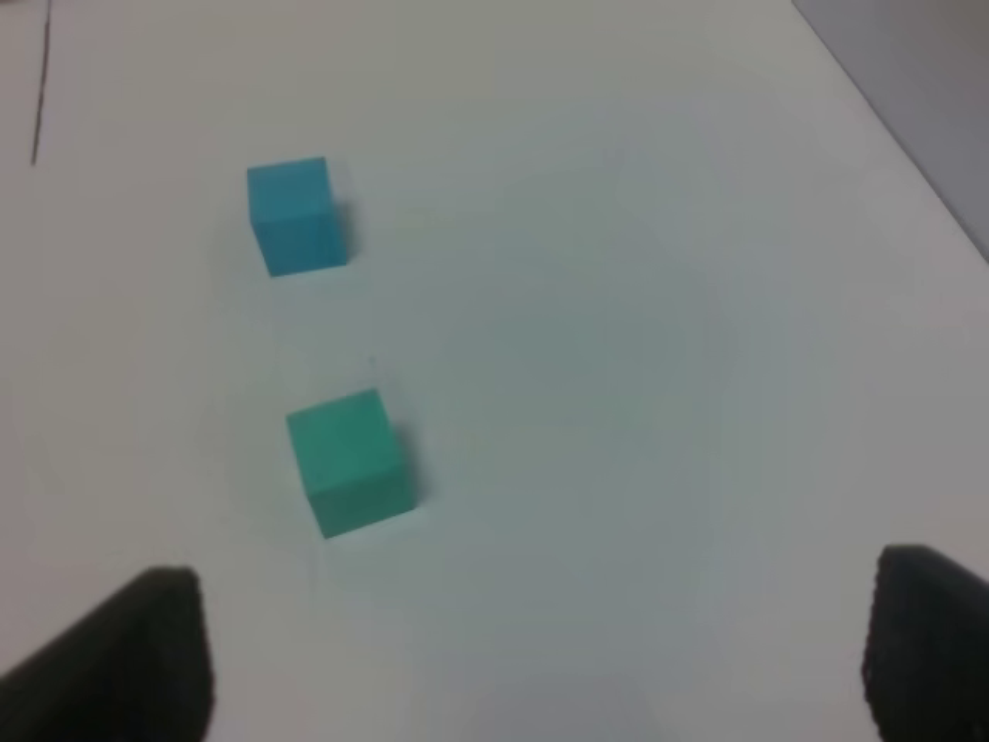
fingertip-to-teal-green block near [350, 464] lateral offset (centimetres; positive means right) ... -5.1
the blue block near [292, 215] offset from the jaw tips along pointing direction (centimetres) ... 32.9
fingertip plane to the teal-green block near [350, 464] (centimetres) ... 21.0
sideways alignment to the blue block near [292, 215] (centimetres; use signs: + is right) ... -8.6
